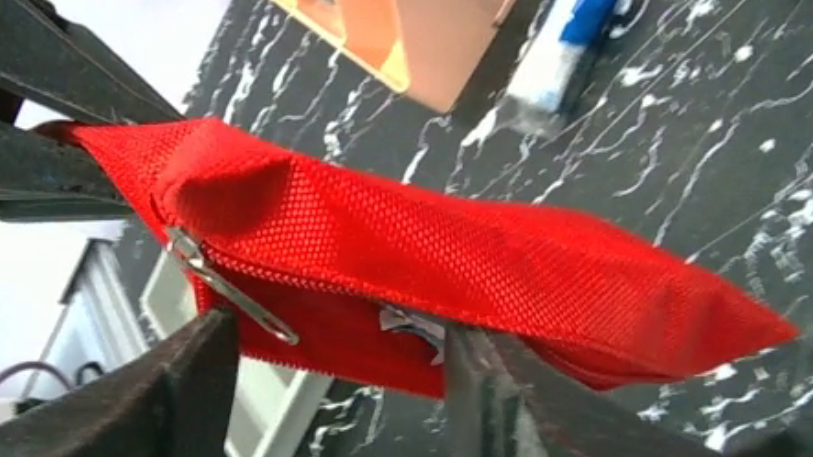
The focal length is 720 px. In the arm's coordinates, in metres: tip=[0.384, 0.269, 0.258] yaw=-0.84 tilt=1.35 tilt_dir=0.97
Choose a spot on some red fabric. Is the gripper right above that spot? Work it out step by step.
Red fabric: at (327, 243)
Going straight down, the gripper lands at: (340, 317)
Error right in the image ≈ 0.022 m
Error up in the image ≈ 0.004 m
Image right, in the arm's axes = (cos(yaw), sin(yaw)) = (cos(-0.84), sin(-0.84)) = (0.667, -0.745)
Image up, in the arm's axes = (-sin(yaw), cos(yaw)) = (0.745, 0.667)
Move = error right · image right + error up · image up = 0.022 · (0.667, -0.745) + 0.004 · (0.745, 0.667) = (0.018, -0.014) m
Goal = tip + move = (0.384, 0.269) + (0.018, -0.014) = (0.402, 0.255) m
Distance to move = √(0.018² + (-0.014)²) = 0.023 m
Lined up (within 0.02 m)? 0.023 ≥ 0.02, so no
